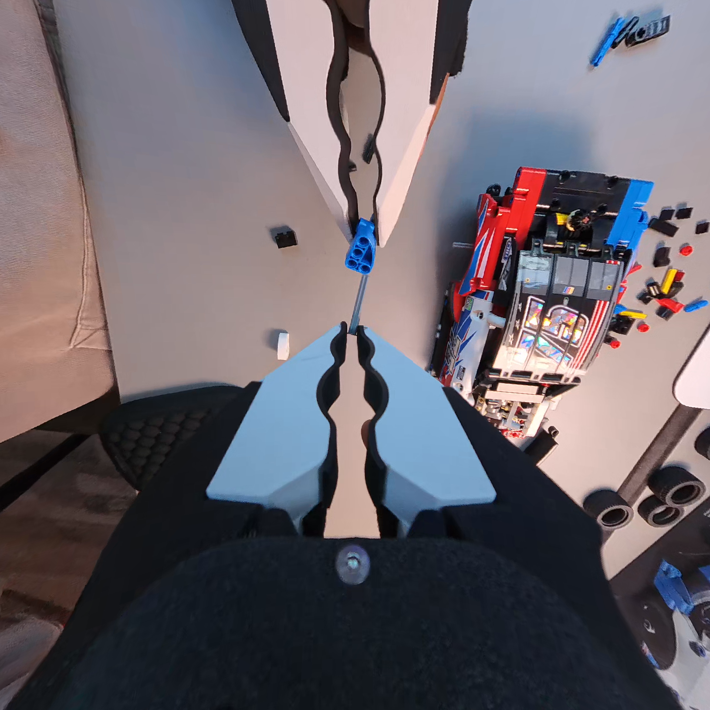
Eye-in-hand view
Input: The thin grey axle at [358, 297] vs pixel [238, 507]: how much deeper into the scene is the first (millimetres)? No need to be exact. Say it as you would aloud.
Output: Ninety-six millimetres
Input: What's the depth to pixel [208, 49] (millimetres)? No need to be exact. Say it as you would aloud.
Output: Two hundred three millimetres
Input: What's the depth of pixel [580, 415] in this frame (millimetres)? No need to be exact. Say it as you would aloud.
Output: Three hundred twenty millimetres
